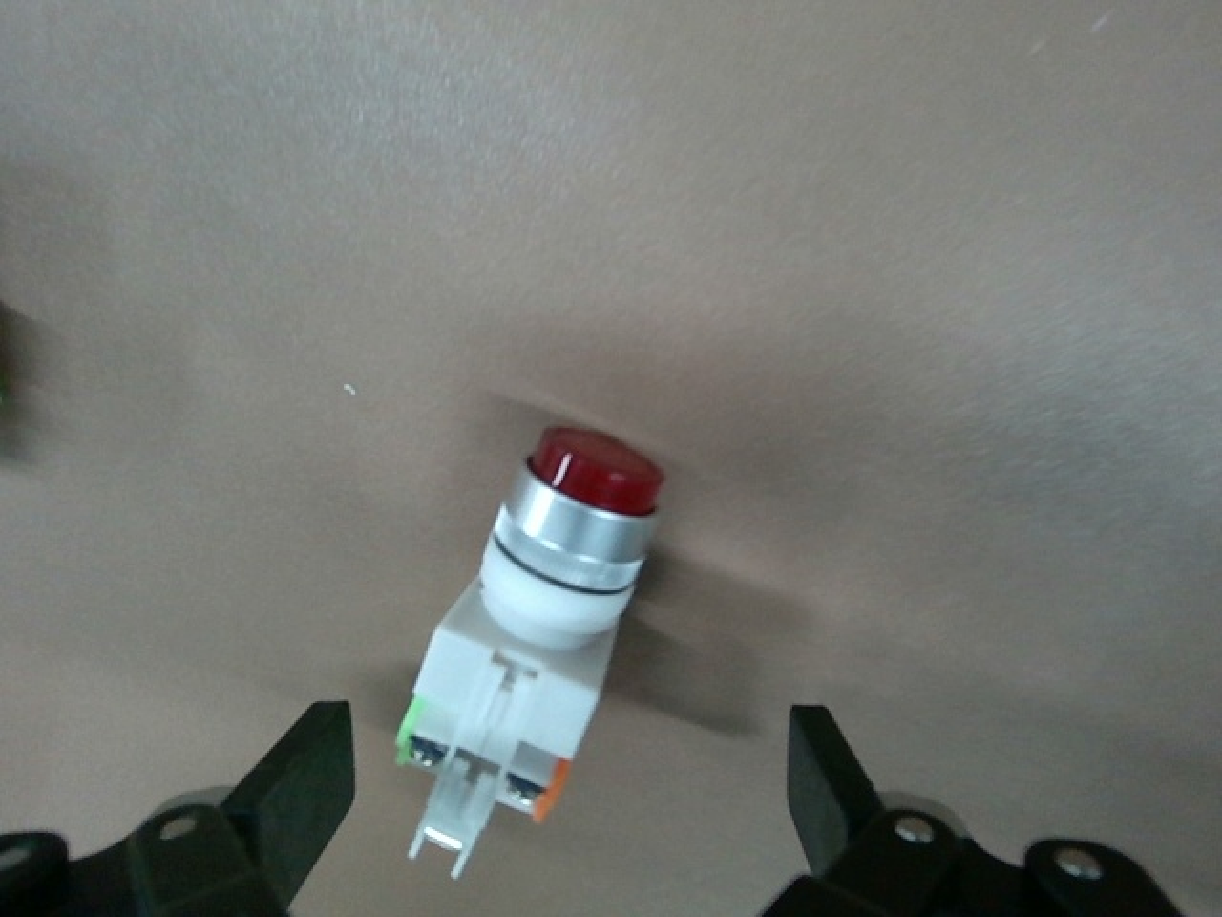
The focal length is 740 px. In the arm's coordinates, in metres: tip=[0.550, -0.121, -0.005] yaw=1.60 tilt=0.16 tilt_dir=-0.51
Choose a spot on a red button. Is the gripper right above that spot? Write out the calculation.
Red button: at (587, 467)
Where the gripper would land: (573, 734)
Gap right in the image ≈ 0.009 m
Gap up in the image ≈ 0.070 m
Image right, in the arm's axes = (cos(yaw), sin(yaw)) = (cos(1.60), sin(1.60)) = (-0.029, 1.000)
Image up, in the arm's axes = (-sin(yaw), cos(yaw)) = (-1.000, -0.029)
Move = gap right × image right + gap up × image up = 0.009 × (-0.029, 1.000) + 0.070 × (-1.000, -0.029) = (-0.070, 0.007) m
Target = tip + move = (0.550, -0.121) + (-0.070, 0.007) = (0.480, -0.114) m
Length of the move = √((-0.070)² + 0.007²) = 0.070 m
Lined up (within 0.02 m)? 0.070 ≥ 0.02, so no
